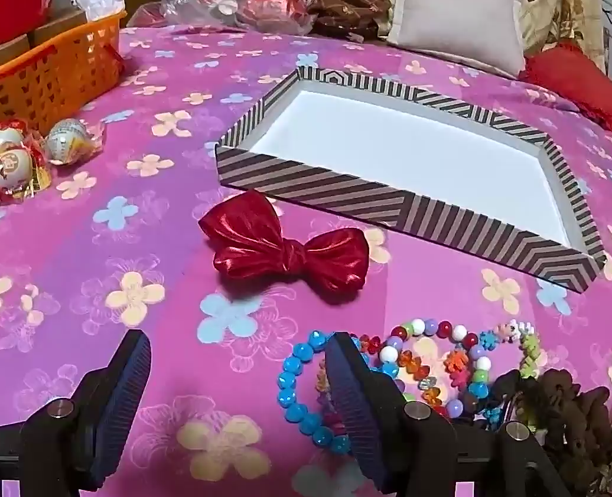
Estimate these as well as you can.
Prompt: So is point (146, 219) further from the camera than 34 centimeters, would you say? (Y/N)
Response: N.

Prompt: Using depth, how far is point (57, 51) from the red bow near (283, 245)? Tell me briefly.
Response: Approximately 37.9 centimeters.

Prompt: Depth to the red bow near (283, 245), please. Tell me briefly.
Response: The red bow near (283, 245) sits about 21.8 centimeters away.

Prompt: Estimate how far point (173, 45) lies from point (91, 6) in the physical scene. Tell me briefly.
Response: roughly 22.5 centimeters

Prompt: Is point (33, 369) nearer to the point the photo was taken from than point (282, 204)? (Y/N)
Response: Y.

